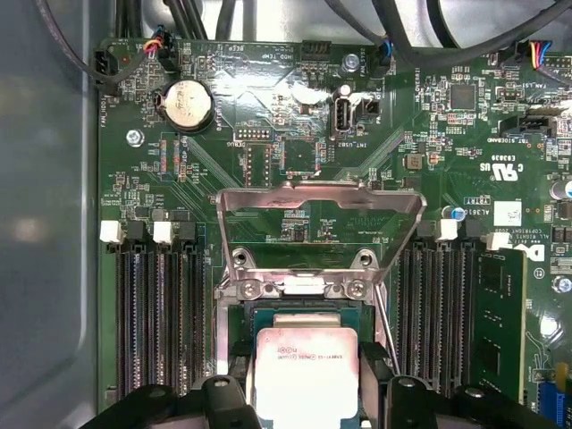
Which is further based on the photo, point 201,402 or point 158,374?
point 158,374

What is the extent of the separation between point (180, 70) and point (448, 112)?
123mm

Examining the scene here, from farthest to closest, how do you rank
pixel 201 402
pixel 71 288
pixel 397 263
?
pixel 397 263
pixel 71 288
pixel 201 402

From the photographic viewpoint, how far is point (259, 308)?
151mm

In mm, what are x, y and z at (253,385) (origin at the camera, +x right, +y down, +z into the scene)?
(-13, 65, 138)

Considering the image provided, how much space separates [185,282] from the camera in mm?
155

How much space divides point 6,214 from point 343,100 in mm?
125

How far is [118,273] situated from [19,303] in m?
0.044

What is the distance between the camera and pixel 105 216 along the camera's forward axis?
0.155m

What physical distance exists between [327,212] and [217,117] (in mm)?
65

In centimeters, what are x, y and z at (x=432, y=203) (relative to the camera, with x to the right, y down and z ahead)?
(6.7, -0.7, 16.2)

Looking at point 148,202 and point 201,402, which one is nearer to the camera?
point 201,402

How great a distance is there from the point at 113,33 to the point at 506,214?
0.203 meters

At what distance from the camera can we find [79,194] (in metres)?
0.145

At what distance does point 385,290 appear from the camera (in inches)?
6.31

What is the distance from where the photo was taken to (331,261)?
0.160m

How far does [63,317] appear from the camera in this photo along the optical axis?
0.444 feet

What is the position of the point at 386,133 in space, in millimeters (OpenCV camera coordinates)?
(46, -39, 160)

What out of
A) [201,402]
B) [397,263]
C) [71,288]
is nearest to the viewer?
[201,402]

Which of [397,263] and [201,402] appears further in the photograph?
[397,263]

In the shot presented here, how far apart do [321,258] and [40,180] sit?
0.112 metres

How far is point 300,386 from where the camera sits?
0.466 feet

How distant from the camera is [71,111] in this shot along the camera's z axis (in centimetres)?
13.8
